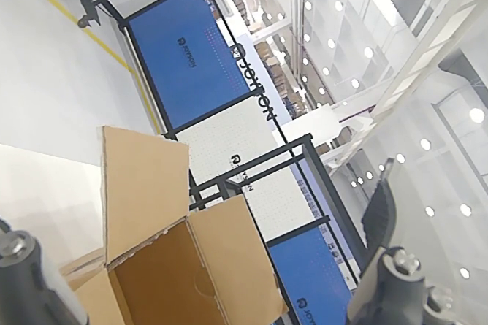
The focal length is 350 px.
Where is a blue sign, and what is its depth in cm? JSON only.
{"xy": [191, 65], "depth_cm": 362.7}
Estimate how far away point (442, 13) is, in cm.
422.4
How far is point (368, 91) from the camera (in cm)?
588.5
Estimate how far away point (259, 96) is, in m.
3.44
